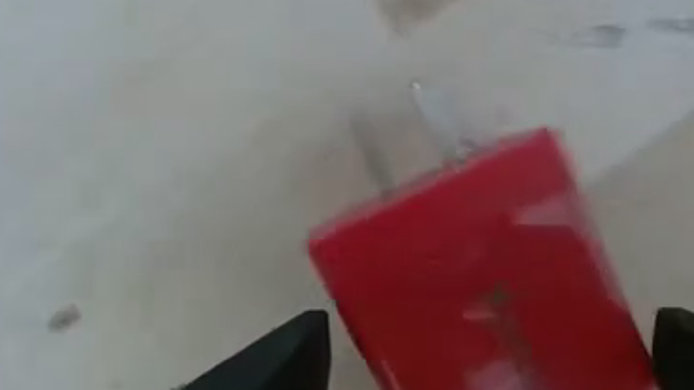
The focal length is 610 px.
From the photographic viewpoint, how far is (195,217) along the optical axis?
0.124 m

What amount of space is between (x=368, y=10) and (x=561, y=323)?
2.77 inches

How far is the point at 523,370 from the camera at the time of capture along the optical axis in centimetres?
9.9

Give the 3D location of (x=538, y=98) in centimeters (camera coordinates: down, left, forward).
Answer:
(-2.0, -4.0, 12.4)

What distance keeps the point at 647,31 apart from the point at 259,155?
0.085 m

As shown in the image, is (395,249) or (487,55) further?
(487,55)

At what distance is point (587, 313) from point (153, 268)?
0.082 m

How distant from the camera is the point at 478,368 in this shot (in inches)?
3.89

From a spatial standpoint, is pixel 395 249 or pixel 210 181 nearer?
pixel 395 249

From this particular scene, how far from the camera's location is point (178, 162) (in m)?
0.124

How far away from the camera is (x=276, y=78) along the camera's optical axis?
123 millimetres

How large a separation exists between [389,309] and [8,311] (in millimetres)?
75

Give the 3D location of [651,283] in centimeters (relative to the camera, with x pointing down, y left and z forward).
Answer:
(2.0, -6.7, 12.7)

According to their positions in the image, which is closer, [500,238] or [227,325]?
[500,238]

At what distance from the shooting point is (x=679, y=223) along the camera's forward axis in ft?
0.415

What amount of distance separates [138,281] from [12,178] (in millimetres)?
30

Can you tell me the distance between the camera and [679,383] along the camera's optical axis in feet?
0.291

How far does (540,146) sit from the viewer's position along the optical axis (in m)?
0.097

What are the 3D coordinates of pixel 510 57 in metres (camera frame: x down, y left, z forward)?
(-0.028, -0.034, 0.124)

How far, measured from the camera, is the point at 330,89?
0.123m
